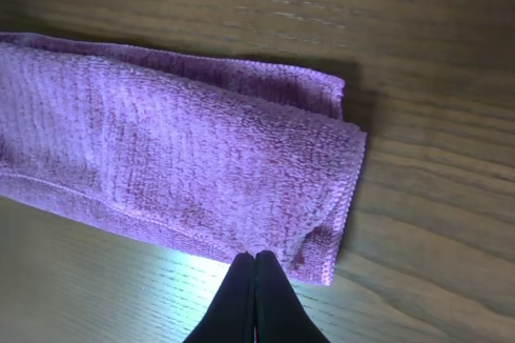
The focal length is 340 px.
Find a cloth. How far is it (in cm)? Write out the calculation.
Location: (127, 143)
Edges: (107, 231), (152, 49)
Size in the image = sqrt((152 - 107)^2 + (231 - 49)^2) = 187 px
Actual size ≈ 10.9 cm
Distance from the camera = focal length * actual size / size in the image = 340 * 10.9 / 187 = 19.8 cm
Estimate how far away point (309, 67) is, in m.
0.169
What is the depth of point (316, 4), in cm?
16.4
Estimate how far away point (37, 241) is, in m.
0.241
